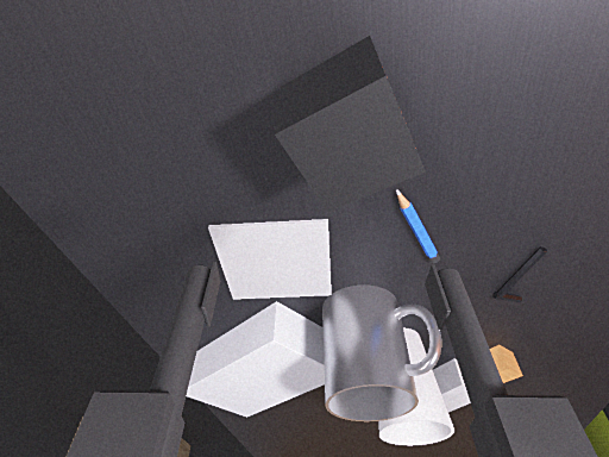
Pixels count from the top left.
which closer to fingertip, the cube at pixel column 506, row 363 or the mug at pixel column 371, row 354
the mug
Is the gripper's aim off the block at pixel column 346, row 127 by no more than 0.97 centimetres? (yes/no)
no
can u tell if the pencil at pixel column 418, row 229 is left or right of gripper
right
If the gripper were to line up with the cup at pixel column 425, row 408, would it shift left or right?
right
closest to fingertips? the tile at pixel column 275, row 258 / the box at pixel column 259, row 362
the tile
